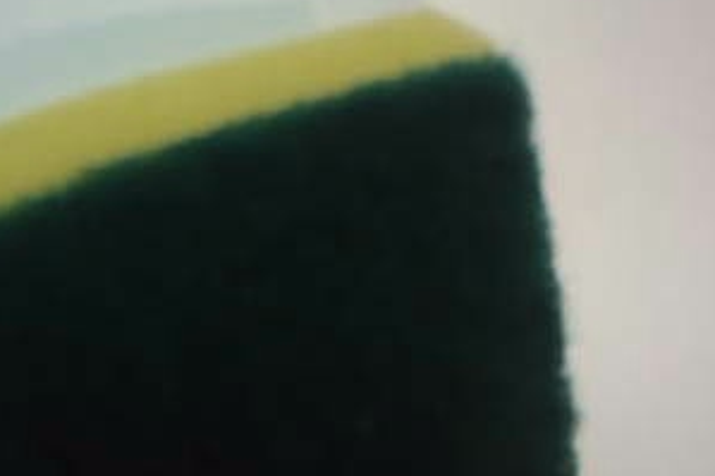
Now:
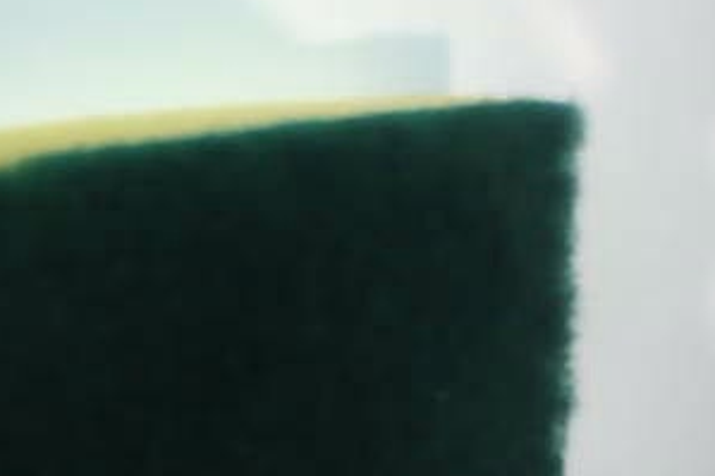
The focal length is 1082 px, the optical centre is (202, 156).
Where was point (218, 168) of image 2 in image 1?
moved
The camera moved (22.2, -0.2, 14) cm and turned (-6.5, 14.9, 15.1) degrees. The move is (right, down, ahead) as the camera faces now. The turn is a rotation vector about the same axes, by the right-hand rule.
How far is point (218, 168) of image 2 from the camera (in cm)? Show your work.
Match in image 1: it moved, so can't triangulate
Depth: about 9.5 cm
